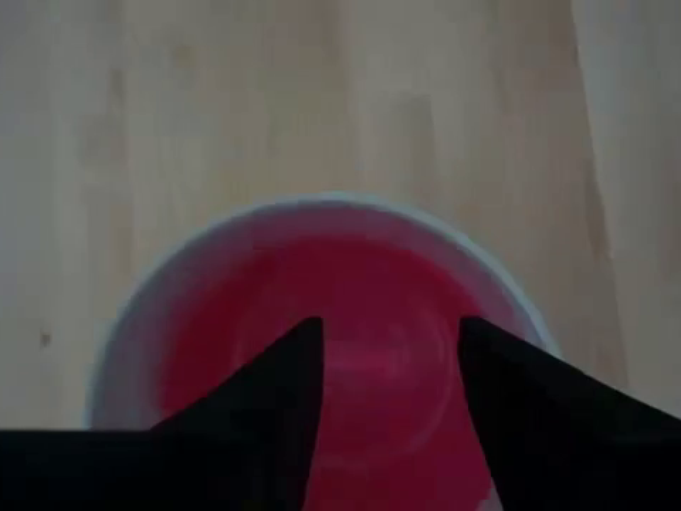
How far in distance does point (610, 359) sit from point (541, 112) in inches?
5.43

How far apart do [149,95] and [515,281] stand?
230 mm

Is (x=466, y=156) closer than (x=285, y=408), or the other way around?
(x=285, y=408)

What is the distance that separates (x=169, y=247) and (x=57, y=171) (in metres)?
0.08

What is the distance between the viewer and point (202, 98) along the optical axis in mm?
263

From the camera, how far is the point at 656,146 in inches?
9.76

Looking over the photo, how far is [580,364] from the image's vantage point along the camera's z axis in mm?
235

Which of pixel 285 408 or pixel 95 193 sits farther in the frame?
pixel 95 193

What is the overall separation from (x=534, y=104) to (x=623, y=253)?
0.310 feet

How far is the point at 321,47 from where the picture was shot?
0.26 meters

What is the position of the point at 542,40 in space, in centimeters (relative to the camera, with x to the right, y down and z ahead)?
(11.5, -12.2, 25.9)

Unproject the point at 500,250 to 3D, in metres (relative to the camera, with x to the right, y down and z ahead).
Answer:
(0.086, -0.003, 0.244)

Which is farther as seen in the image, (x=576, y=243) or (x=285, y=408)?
(x=576, y=243)

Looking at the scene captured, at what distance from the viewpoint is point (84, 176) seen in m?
0.26

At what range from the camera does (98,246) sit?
0.835ft

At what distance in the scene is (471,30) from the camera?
0.26 meters

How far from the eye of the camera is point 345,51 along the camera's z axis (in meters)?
0.26
